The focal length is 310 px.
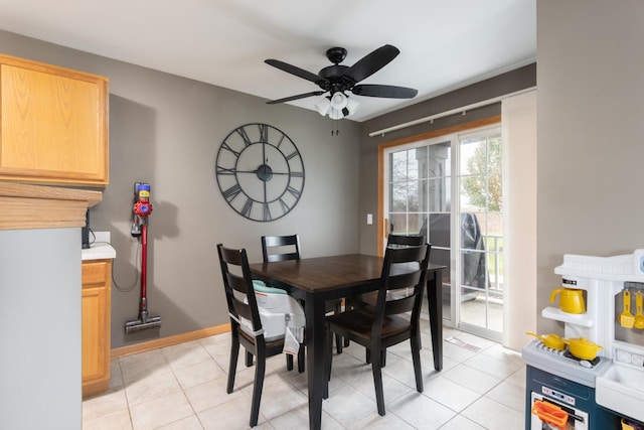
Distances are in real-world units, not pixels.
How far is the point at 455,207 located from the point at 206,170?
251 cm

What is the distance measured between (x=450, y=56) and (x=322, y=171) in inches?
73.2

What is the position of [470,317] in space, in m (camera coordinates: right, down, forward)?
(1.47, 1.02, 3.07)

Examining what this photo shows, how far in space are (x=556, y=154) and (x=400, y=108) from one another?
93.2 inches

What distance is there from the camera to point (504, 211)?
2.63 metres

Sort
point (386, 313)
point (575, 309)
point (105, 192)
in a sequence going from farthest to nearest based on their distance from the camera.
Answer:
point (105, 192), point (386, 313), point (575, 309)

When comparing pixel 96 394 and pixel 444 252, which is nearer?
pixel 96 394

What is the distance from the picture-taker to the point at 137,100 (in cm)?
263

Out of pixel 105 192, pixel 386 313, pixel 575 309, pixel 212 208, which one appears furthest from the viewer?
pixel 212 208

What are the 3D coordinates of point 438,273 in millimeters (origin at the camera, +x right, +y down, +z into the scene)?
(879, 441, 2334)

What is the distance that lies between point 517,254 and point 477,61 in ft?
5.39

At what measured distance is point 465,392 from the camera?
2.02 m

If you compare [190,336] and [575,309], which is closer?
[575,309]

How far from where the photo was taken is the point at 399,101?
11.4 feet

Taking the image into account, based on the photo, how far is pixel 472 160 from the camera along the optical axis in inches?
120

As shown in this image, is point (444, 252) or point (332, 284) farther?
point (444, 252)

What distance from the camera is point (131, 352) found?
258cm

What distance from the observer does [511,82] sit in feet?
8.89

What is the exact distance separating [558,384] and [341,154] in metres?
3.24

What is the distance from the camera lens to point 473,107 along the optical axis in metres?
2.92

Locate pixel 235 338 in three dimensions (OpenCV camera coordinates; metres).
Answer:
(-0.54, 0.78, 1.95)

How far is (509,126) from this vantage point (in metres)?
2.59

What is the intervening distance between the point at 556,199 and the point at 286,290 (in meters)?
1.52
